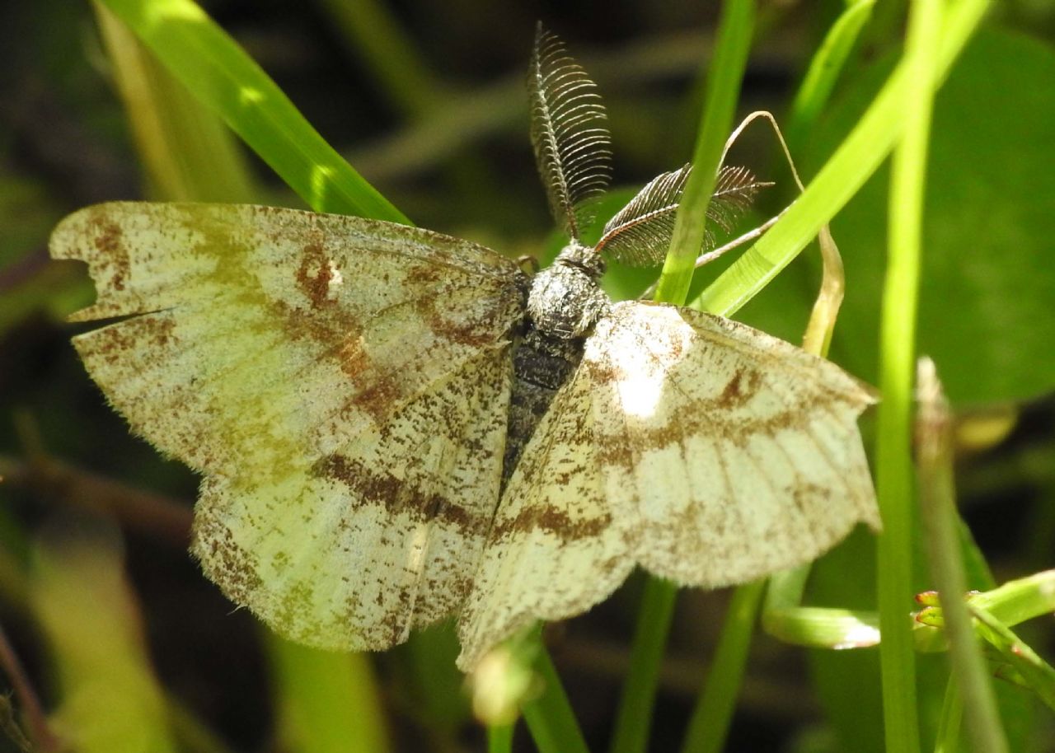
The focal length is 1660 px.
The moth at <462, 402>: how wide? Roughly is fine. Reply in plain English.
Close to 3 cm.
